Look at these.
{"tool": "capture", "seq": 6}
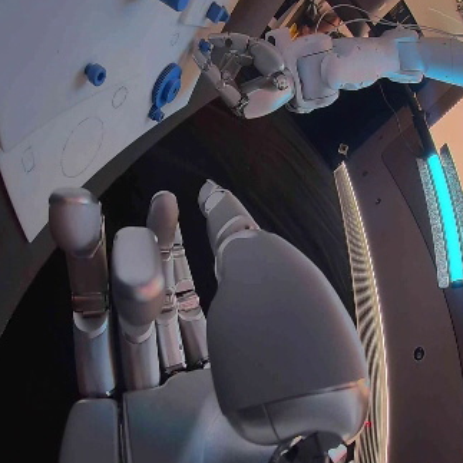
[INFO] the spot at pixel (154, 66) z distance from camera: 21.2 centimetres
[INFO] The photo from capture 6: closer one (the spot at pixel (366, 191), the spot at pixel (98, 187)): The spot at pixel (98, 187)
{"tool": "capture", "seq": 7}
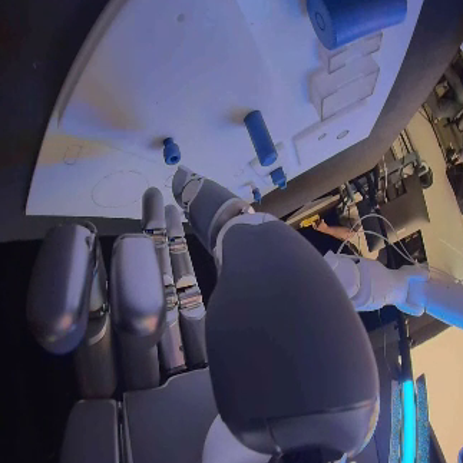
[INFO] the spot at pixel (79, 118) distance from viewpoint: 9.7 centimetres
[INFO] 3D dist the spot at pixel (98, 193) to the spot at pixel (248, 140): 17.6 centimetres
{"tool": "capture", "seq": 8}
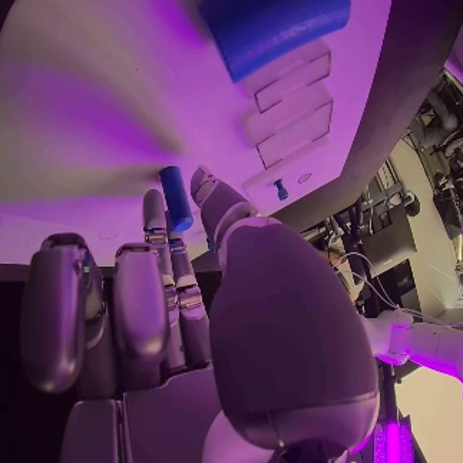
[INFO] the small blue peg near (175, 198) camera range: 13.8 centimetres
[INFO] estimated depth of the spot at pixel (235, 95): 12.0 centimetres
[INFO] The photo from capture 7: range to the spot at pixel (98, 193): 17.6 centimetres
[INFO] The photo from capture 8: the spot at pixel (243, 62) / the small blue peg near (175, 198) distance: 9.1 centimetres
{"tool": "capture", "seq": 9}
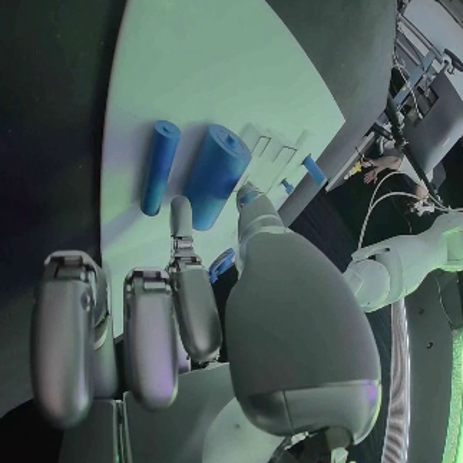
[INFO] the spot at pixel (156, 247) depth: 18.3 centimetres
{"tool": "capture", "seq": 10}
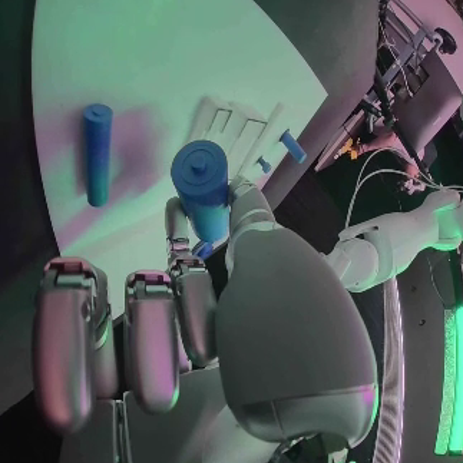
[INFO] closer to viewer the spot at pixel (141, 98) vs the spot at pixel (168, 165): The spot at pixel (141, 98)
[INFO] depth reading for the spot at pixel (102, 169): 8.6 centimetres
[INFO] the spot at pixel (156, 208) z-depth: 18.3 centimetres
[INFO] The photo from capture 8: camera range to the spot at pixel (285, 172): 22.9 centimetres
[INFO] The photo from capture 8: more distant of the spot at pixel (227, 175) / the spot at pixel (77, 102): The spot at pixel (227, 175)
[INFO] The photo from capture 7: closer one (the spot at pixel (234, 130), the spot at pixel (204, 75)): The spot at pixel (204, 75)
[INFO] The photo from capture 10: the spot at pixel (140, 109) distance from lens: 9.7 centimetres
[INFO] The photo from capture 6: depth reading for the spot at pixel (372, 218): 203.9 centimetres
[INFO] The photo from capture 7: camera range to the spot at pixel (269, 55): 12.5 centimetres
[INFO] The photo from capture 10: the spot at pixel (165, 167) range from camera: 15.0 centimetres
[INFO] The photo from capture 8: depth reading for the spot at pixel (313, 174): 27.1 centimetres
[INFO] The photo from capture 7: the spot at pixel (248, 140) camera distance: 21.7 centimetres
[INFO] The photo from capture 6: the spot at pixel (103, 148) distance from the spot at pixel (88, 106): 8.1 centimetres
